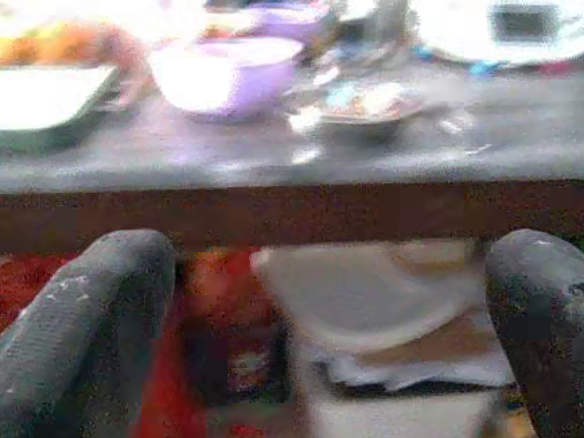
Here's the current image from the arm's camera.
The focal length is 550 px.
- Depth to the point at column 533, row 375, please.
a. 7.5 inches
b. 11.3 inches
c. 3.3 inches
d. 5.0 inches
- c
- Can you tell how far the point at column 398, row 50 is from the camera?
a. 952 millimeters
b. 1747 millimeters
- a
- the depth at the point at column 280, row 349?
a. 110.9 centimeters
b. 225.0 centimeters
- a
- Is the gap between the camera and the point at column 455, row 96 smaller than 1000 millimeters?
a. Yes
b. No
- a
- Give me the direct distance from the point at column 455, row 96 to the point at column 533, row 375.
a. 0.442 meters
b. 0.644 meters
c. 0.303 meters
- b
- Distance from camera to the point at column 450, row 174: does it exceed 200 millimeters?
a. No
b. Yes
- b
